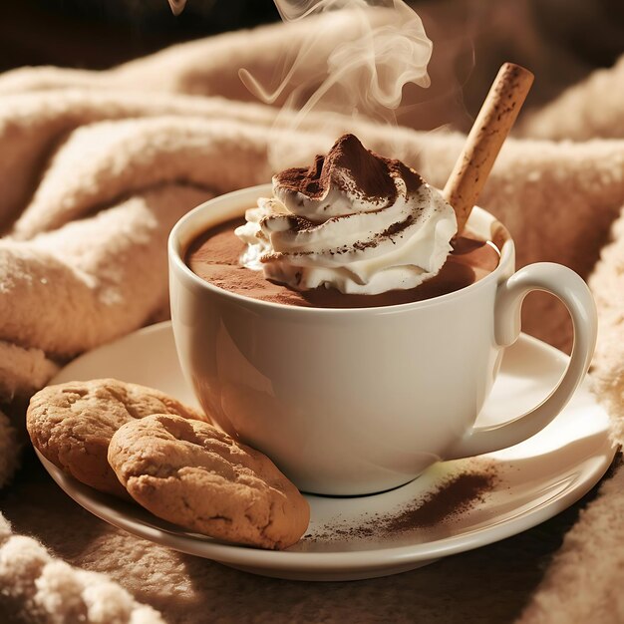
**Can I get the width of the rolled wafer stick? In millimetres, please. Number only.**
10

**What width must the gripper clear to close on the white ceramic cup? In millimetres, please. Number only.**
110

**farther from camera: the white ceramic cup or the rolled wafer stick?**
rolled wafer stick

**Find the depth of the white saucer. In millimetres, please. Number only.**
390

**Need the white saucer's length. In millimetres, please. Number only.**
153

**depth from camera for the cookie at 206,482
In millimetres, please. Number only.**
353

